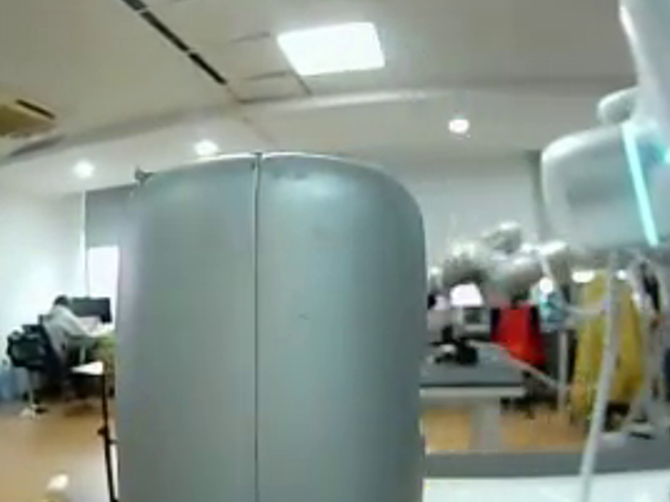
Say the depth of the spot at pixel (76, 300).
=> 533 centimetres
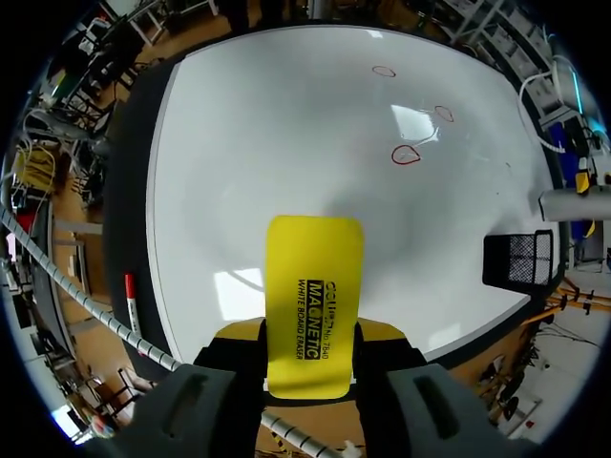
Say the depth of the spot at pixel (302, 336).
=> 9 centimetres
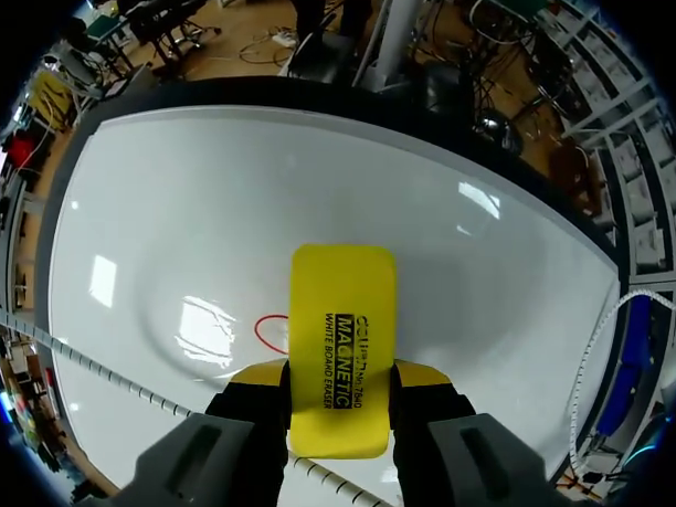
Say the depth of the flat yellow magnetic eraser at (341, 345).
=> 9 centimetres
